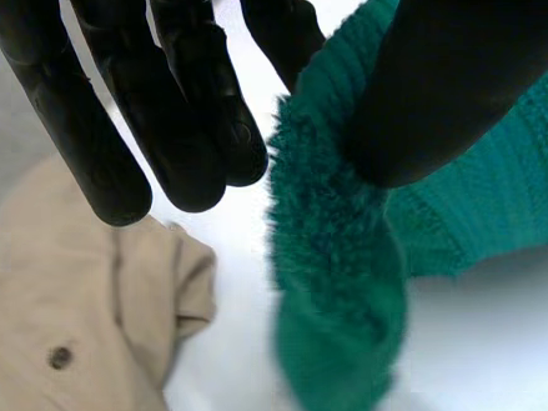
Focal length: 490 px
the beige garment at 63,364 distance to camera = 309 millimeters
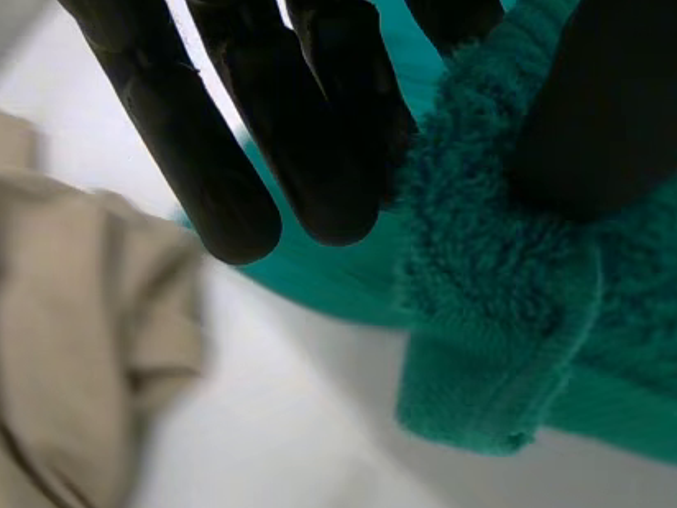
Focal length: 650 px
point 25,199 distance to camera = 263 millimeters
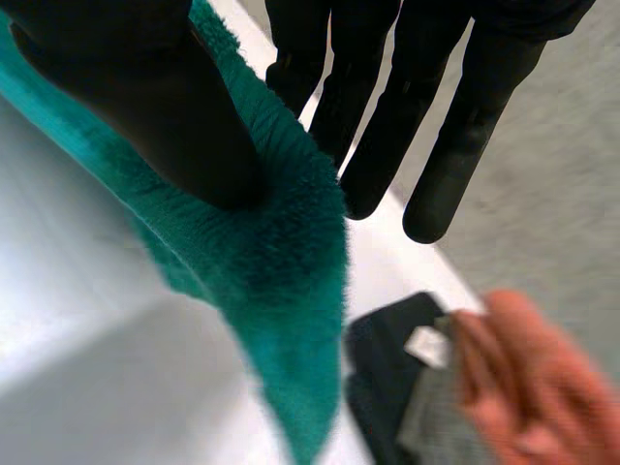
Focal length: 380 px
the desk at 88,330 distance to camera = 233 millimeters
